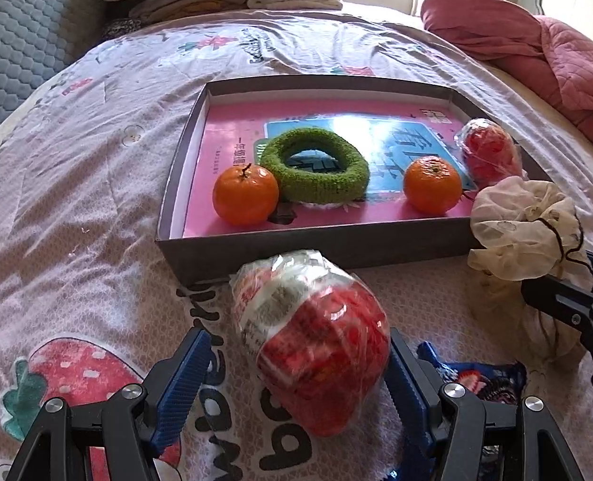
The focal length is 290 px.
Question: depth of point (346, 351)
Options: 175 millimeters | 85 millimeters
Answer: 85 millimeters

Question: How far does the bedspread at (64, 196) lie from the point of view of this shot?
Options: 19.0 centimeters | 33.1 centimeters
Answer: 19.0 centimeters

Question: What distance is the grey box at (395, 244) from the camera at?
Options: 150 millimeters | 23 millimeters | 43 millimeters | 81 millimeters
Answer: 150 millimeters

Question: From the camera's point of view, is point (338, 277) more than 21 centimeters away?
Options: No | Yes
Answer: No

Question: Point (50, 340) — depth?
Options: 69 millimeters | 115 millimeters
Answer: 115 millimeters

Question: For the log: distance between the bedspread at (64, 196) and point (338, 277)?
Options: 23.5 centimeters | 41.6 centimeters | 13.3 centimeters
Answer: 23.5 centimeters

